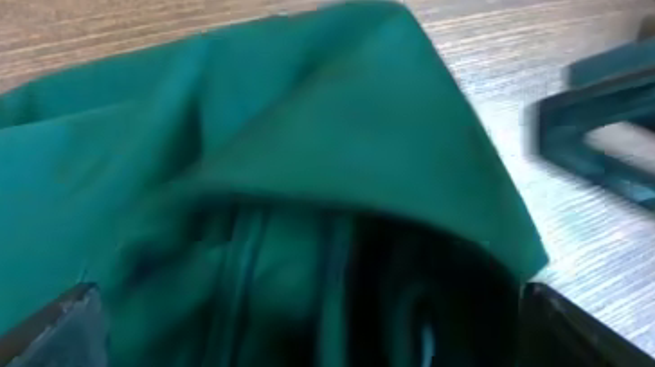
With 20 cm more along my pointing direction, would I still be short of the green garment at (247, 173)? No.
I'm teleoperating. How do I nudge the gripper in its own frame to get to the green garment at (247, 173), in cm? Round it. 3 left, 5 down, 12 forward
